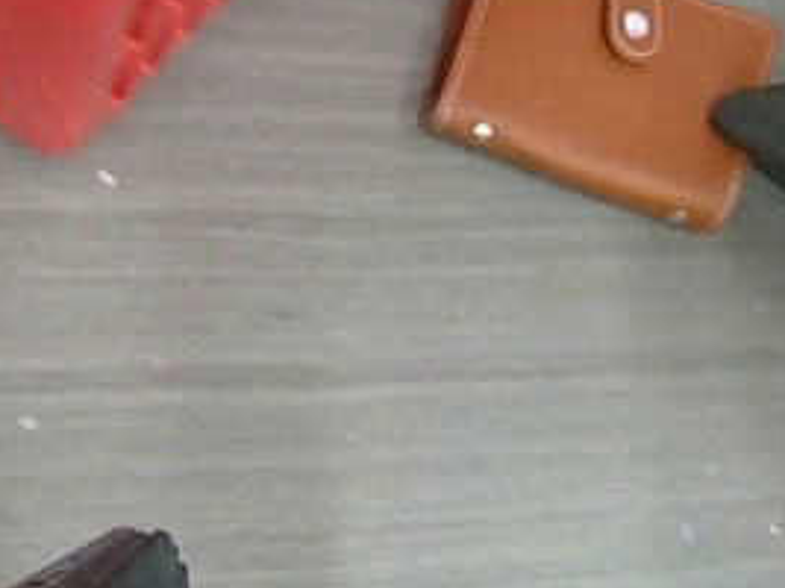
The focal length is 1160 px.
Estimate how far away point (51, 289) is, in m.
0.315
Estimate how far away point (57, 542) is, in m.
0.307
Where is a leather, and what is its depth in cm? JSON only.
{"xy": [583, 69], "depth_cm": 36.8}
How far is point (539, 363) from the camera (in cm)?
36.9
